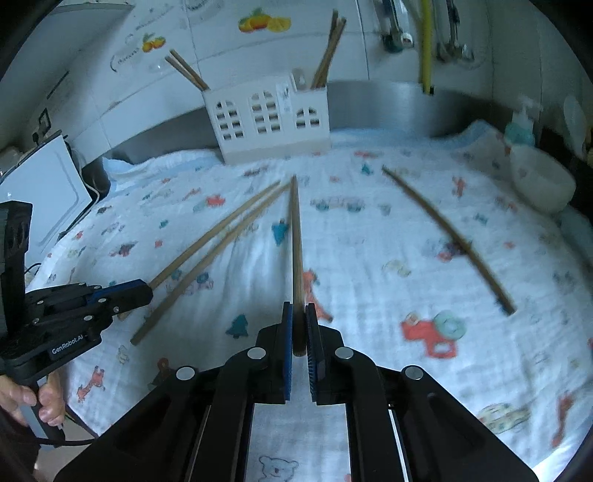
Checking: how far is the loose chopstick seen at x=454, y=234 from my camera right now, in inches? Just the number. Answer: 6.7
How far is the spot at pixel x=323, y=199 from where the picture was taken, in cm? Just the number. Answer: 24.1
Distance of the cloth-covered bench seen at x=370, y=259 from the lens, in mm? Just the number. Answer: 173
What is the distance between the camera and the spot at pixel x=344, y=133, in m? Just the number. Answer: 0.383
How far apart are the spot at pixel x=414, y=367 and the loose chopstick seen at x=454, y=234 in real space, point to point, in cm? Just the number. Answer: 15.8
